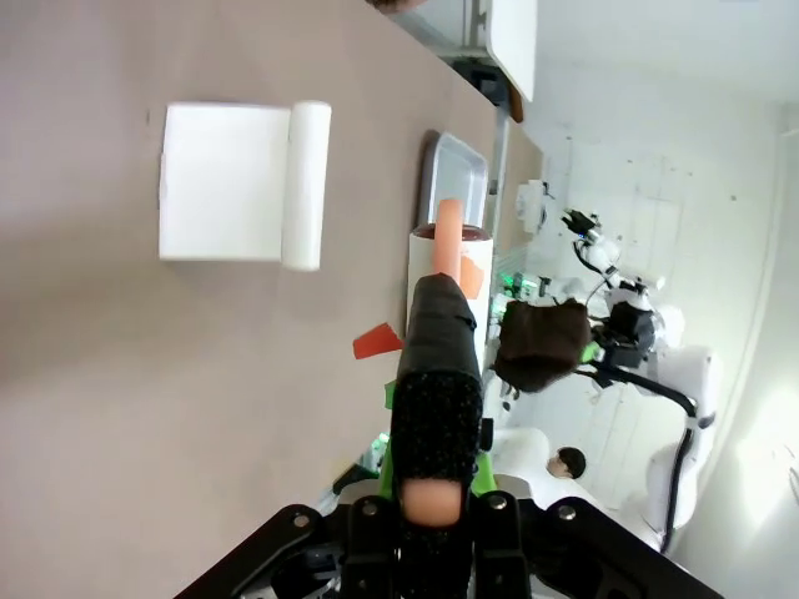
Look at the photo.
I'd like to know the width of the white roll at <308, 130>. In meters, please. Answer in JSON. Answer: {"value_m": 0.025}
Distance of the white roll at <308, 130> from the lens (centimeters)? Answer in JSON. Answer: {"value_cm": 27.3}
